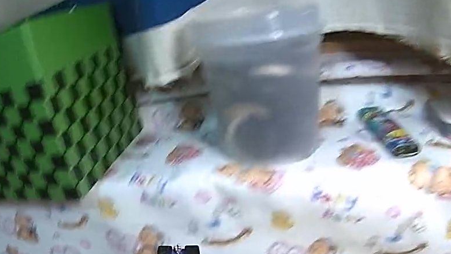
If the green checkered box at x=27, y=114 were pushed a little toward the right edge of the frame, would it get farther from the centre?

No

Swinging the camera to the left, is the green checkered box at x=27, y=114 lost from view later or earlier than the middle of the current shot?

Later

